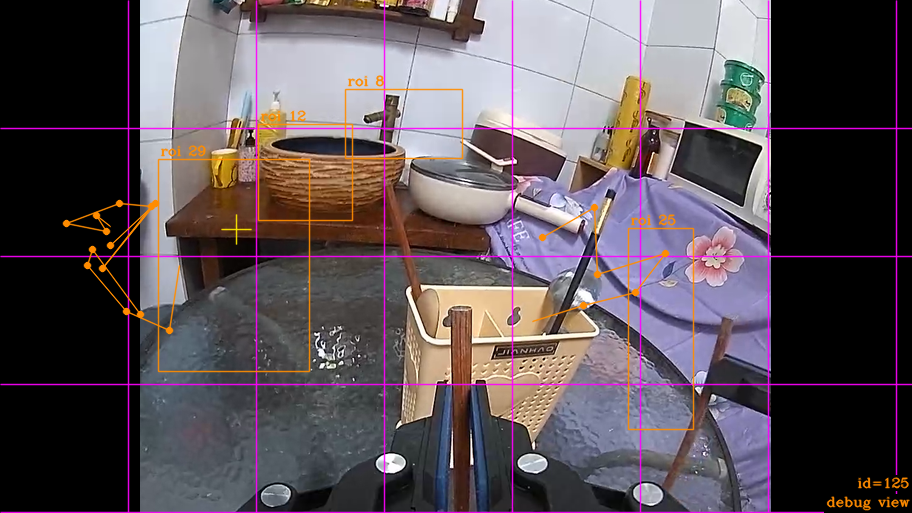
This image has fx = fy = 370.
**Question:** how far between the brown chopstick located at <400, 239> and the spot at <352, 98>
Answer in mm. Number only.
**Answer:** 1019

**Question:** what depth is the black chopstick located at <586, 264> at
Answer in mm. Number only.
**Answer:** 300

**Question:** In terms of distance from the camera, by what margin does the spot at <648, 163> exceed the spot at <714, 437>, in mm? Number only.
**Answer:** 709

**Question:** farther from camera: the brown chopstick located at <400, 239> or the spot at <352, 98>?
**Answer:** spot at <352, 98>

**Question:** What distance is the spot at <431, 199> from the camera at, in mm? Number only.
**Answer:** 893

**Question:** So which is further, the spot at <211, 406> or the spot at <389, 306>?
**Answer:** spot at <389, 306>

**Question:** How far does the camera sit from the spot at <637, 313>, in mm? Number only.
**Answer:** 789

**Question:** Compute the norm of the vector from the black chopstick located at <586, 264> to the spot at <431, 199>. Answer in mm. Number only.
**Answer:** 633

